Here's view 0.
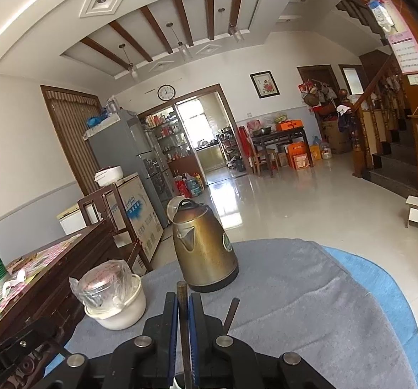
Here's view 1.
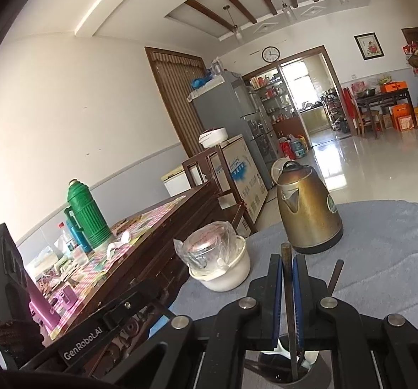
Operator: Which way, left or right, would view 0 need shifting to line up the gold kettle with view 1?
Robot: Right
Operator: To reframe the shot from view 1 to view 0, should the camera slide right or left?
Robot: Right
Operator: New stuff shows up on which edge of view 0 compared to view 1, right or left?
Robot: Right
